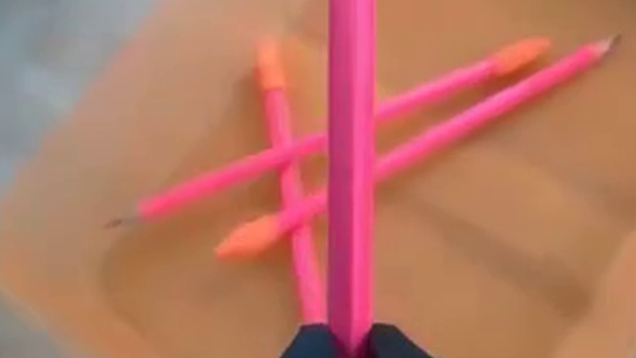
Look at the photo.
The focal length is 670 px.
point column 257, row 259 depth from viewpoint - 10.5 in
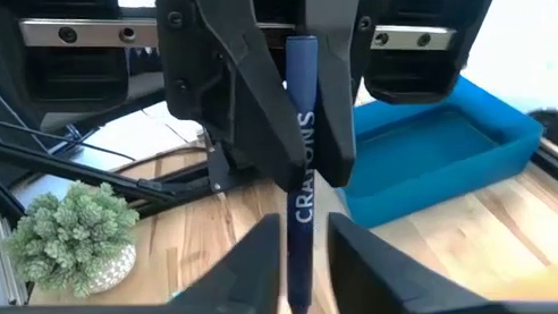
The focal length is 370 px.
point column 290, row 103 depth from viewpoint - 3.6 in
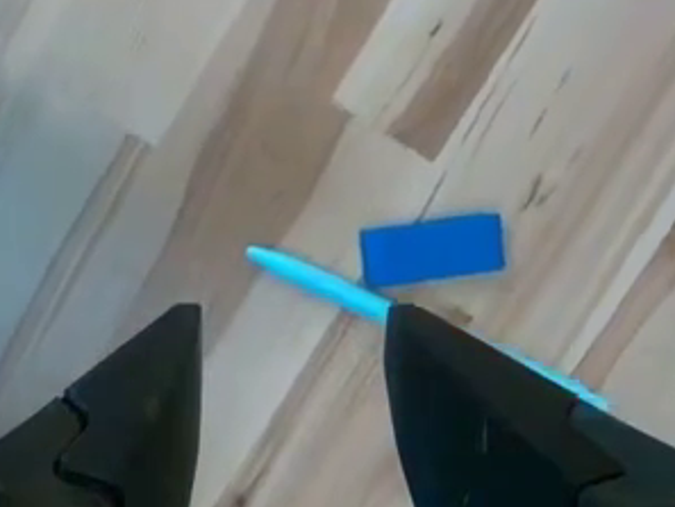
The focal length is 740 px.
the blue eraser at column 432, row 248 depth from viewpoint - 10.9 in
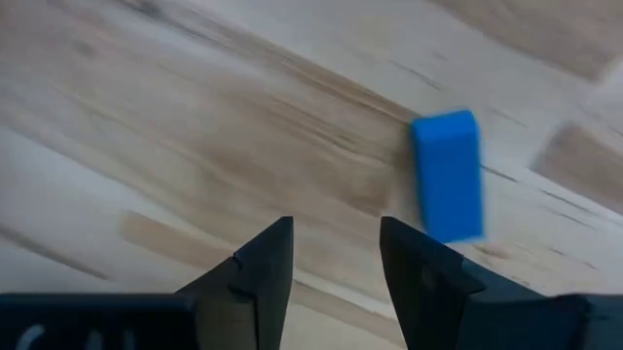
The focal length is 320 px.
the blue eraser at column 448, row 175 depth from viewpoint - 4.7 in
